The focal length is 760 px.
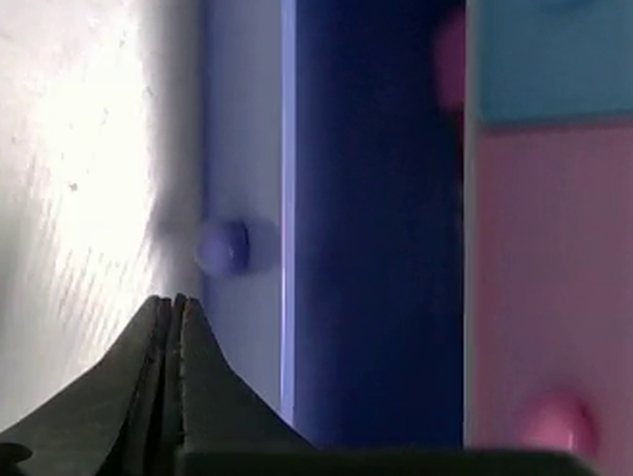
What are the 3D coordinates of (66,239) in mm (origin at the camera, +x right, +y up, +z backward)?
(-86, -1, -252)

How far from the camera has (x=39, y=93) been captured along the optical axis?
24.4cm

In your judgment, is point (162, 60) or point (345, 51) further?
point (345, 51)

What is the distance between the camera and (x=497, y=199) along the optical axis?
8.38 inches

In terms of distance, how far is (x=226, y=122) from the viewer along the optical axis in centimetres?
24.9

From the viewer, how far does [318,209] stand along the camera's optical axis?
290mm

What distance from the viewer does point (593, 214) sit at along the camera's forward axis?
188 mm

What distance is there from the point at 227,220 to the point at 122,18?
0.08 m

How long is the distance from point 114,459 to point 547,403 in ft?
0.49

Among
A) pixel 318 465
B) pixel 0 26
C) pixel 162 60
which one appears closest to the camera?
pixel 318 465

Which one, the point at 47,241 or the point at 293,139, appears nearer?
the point at 293,139

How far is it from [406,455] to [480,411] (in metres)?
0.19

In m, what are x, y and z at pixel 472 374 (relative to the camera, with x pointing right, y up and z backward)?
(0.044, -0.039, -0.224)

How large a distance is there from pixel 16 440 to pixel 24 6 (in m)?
0.20

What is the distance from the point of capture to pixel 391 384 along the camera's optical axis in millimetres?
308

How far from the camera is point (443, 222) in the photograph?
0.31m

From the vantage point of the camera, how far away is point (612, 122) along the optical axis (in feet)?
0.59

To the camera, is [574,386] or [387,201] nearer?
[574,386]

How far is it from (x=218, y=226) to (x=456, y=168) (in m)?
0.12

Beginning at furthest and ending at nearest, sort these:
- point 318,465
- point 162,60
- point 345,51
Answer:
point 345,51
point 162,60
point 318,465

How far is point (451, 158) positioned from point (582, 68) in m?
0.12

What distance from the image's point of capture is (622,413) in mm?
180

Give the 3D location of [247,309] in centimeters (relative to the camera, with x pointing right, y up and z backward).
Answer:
(-2.2, -2.2, -23.0)
